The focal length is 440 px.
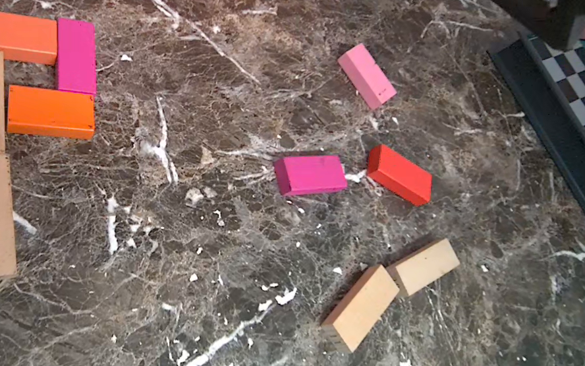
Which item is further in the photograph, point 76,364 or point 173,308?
point 173,308

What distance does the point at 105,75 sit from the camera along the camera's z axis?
0.33 meters

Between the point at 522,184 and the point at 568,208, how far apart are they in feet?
0.24

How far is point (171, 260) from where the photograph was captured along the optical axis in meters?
0.31

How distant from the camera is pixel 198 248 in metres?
0.33

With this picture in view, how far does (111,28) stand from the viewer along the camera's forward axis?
345 mm

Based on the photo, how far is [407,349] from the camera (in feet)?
1.37

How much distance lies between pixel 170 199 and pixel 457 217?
1.013 feet

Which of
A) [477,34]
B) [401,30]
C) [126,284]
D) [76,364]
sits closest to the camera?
[76,364]

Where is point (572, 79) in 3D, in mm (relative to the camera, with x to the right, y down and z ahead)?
(317, -117, 663)

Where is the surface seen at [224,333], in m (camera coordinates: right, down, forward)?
(-0.050, 0.101, 0.319)

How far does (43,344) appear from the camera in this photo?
0.24m

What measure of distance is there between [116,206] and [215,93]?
138 millimetres

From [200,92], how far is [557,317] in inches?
16.52

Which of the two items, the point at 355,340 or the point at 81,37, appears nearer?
the point at 81,37

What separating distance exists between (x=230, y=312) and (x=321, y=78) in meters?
0.24

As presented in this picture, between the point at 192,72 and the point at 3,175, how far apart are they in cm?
18.6

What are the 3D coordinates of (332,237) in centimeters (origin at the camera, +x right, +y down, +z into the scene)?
(2.8, 4.4, 41.0)

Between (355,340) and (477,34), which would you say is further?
(477,34)

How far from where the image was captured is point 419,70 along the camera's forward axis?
56.9 cm

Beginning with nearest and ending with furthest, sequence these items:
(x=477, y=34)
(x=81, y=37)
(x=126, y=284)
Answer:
(x=126, y=284) < (x=81, y=37) < (x=477, y=34)

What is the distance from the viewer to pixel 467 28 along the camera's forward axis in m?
0.66

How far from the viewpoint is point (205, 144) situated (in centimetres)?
36.4
